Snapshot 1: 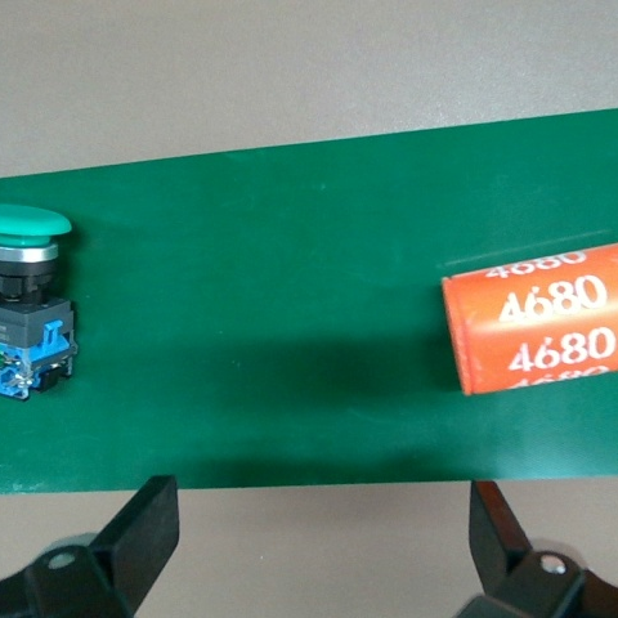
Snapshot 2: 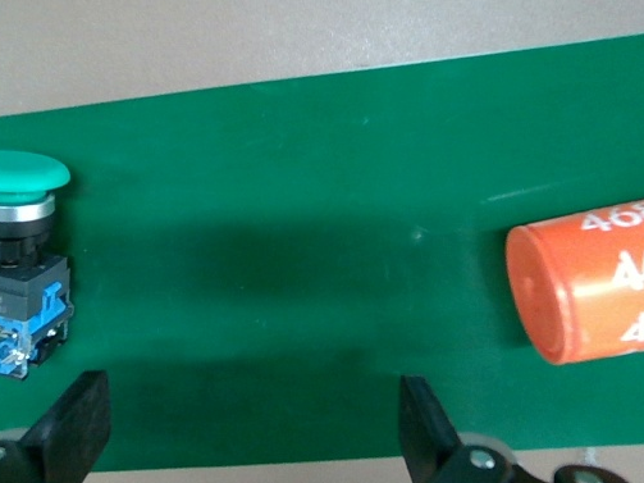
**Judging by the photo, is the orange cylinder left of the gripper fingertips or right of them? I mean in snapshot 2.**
right

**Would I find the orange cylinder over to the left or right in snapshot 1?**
right

